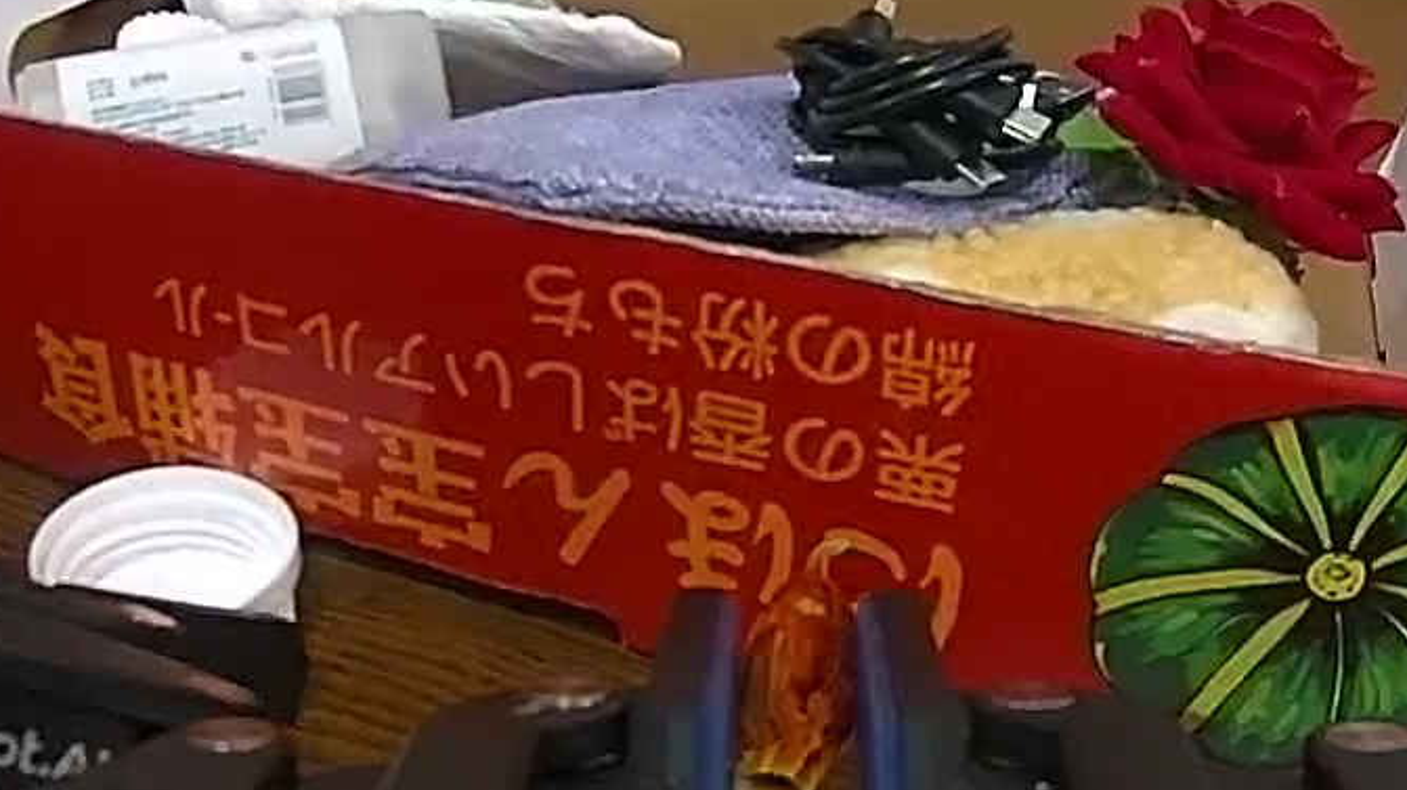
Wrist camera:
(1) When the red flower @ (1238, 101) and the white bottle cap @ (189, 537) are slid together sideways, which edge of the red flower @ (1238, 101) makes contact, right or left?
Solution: left
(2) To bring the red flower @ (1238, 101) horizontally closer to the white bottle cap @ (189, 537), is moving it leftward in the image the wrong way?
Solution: no
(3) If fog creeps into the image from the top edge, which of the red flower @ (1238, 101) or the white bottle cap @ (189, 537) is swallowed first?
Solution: the red flower
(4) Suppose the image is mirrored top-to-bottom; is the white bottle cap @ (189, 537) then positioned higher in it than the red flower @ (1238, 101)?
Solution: yes
